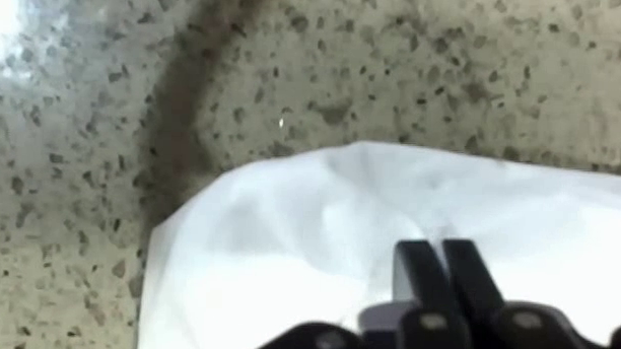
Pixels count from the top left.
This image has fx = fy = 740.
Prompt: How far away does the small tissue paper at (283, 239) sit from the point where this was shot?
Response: 0.194 meters

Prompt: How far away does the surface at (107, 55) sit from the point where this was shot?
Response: 0.208 meters

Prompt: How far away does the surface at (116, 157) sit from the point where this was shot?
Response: 0.205 meters

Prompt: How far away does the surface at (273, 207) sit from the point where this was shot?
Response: 0.195 meters

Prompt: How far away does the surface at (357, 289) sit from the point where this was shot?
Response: 0.192 meters

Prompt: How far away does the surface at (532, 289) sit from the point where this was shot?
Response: 0.192 meters

